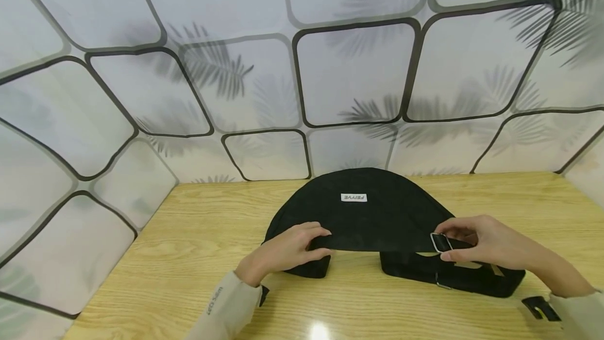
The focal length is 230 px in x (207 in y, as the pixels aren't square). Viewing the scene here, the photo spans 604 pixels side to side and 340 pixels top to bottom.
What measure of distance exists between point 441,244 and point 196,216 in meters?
0.518

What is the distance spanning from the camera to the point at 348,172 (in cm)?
62.4

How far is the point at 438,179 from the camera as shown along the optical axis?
0.584m

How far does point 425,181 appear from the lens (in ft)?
1.903

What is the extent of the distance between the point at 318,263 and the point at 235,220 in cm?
23.6

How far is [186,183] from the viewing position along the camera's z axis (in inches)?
26.55

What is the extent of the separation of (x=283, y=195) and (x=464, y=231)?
378 mm

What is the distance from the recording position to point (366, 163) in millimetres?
585

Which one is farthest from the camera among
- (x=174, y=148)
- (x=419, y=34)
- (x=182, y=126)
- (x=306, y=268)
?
(x=174, y=148)

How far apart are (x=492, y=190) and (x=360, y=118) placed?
14.20 inches

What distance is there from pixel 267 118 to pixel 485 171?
0.541 m

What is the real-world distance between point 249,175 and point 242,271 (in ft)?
1.091

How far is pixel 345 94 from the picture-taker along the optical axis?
0.439 metres

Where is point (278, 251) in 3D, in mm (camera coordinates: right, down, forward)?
(-35, 136, 348)

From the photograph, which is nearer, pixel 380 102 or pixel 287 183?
pixel 380 102

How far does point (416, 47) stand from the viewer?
36.7 centimetres

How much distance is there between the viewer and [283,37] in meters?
0.368

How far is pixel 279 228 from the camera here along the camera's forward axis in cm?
49.2

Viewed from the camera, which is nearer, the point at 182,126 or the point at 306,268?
the point at 306,268

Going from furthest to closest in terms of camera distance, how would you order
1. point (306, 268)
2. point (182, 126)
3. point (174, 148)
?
point (174, 148), point (182, 126), point (306, 268)

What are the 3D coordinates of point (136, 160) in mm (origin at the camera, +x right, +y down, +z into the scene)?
(-386, -25, 535)

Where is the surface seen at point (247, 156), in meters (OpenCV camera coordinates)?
(-0.135, -0.036, 0.573)

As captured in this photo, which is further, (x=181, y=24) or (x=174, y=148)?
(x=174, y=148)
